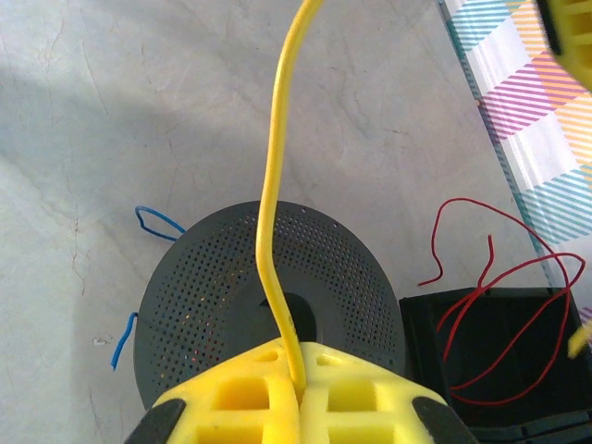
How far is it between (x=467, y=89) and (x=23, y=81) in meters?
0.586

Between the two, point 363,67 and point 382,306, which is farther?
point 363,67

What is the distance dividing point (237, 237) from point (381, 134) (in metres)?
0.279

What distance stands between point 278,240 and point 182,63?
23.3 centimetres

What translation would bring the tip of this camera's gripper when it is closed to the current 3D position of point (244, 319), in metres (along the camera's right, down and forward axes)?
(-0.033, 0.030, 0.152)

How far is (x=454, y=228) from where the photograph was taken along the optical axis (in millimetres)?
454

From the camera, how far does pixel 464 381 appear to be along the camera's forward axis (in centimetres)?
37.6

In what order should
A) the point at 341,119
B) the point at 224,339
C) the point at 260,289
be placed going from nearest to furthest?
1. the point at 224,339
2. the point at 260,289
3. the point at 341,119

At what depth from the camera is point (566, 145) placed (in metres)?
0.488

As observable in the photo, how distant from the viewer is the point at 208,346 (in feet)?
0.759

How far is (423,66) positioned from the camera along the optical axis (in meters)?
0.552

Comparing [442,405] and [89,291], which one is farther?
[89,291]

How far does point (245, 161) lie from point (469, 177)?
0.322m

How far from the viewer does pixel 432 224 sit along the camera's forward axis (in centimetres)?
44.1

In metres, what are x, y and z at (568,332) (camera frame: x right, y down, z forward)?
(0.282, 0.111, 0.367)

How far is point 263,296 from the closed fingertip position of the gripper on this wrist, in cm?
16.7

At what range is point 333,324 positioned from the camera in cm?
27.0

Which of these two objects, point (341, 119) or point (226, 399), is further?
point (341, 119)

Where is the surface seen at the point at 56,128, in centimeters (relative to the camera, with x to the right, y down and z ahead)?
(-20.0, -8.1, 30.6)

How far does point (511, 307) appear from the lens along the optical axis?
0.411 m

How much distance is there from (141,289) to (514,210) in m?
0.500

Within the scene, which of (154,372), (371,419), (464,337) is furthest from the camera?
(464,337)

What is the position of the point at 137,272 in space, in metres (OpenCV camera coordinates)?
(-0.124, 0.040, 0.292)

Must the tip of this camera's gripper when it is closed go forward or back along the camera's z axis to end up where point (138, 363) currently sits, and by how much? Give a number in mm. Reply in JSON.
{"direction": "forward", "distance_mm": 119}

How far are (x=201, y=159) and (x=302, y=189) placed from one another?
108mm

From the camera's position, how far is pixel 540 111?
0.517m

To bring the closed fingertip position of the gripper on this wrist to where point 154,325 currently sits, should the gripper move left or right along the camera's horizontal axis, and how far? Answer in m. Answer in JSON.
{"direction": "left", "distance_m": 0.085}
